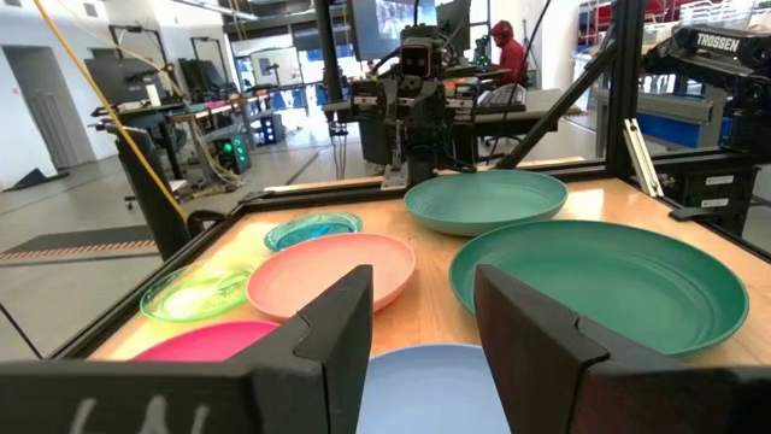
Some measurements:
Only counting the approach direction, the teal plate located at x=633, y=277 is forward of the fingertip plane by 10.6 inches.
The lateral move that lines the hand up with the teal plate located at x=633, y=277 is 9.7 inches to the right.
Counting only the direction the gripper points, the pink plate located at x=301, y=270 is ahead of the jaw tips by 14.4 inches.
The horizontal offset in the image from the tool tip to the pink plate located at x=301, y=270 is 5.0 inches to the left.
